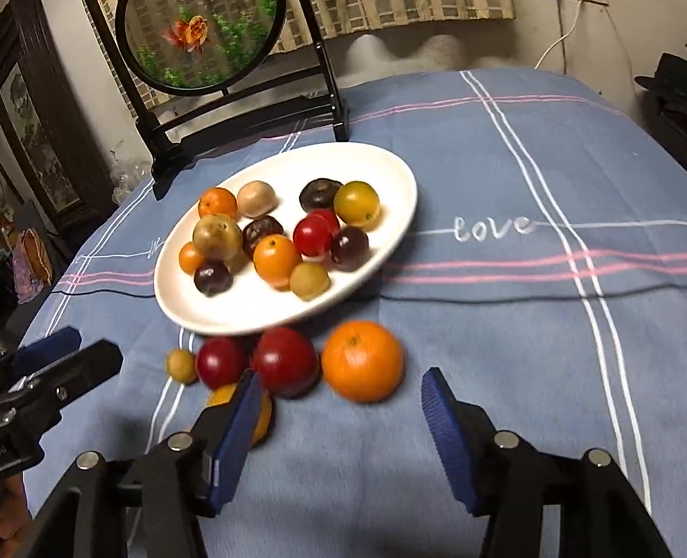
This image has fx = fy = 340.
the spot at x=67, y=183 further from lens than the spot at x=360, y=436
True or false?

true

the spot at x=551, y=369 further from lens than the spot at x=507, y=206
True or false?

false

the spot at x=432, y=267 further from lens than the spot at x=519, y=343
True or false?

true

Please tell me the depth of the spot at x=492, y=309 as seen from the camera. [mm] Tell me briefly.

200 mm from the camera.

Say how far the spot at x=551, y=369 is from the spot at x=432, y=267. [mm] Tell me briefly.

Somewhere around 112 mm.

